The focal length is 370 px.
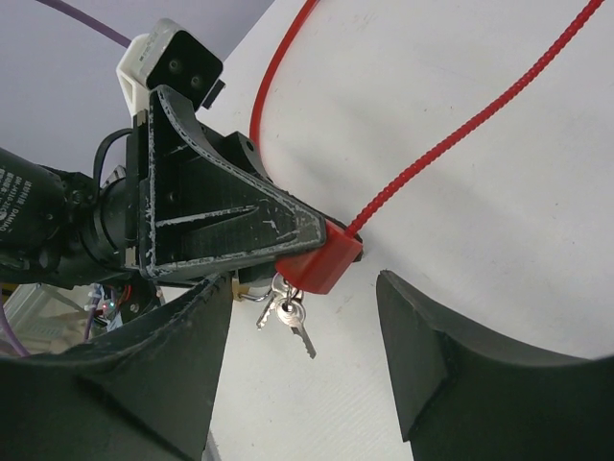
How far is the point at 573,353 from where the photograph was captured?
244mm

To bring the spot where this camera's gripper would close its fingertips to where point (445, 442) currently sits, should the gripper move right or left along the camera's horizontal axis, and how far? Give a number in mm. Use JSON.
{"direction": "right", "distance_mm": 30}

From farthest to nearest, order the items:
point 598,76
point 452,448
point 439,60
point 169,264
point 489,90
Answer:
point 439,60
point 489,90
point 598,76
point 169,264
point 452,448

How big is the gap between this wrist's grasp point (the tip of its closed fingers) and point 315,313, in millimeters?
230

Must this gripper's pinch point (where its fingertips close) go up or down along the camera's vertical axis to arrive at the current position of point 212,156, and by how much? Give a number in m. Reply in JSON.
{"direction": "up", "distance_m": 0.054}

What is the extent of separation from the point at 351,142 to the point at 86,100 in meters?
0.562

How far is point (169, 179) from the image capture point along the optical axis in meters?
0.186

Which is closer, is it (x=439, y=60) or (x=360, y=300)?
(x=360, y=300)

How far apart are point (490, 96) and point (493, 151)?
0.206ft

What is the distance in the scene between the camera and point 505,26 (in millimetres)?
378

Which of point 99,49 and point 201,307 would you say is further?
point 99,49

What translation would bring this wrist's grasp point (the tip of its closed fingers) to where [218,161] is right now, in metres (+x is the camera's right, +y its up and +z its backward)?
(-0.041, 0.051, -0.026)

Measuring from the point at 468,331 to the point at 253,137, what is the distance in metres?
0.495

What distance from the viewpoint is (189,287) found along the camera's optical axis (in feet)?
0.695

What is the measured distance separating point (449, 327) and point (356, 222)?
0.321 feet

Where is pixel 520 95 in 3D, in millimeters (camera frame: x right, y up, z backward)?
(194, 126, -338)

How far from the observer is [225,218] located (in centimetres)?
17.2

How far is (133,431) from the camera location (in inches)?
2.69

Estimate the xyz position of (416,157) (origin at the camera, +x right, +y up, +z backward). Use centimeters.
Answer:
(10.9, 7.6, -37.5)

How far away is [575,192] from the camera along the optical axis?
281mm

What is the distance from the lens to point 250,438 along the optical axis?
356 mm

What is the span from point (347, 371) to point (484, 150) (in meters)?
0.233

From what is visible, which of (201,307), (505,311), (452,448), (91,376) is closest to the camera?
(91,376)

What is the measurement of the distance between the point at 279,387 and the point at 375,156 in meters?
0.258

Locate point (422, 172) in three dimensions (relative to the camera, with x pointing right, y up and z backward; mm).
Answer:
(112, 59, -365)

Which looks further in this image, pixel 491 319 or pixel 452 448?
pixel 491 319

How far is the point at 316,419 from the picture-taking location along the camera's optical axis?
327mm
